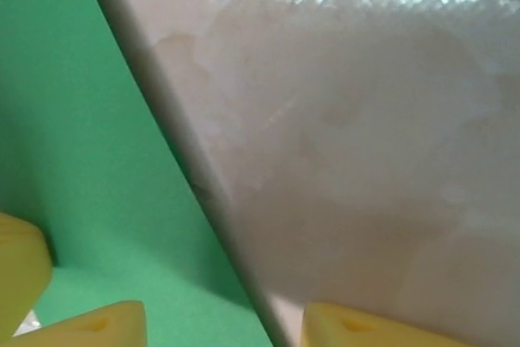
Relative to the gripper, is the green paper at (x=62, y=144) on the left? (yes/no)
yes
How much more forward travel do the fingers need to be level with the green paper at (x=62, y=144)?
4.0 cm
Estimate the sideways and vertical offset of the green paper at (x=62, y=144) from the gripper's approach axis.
left by 4.2 cm, up by 2.1 cm
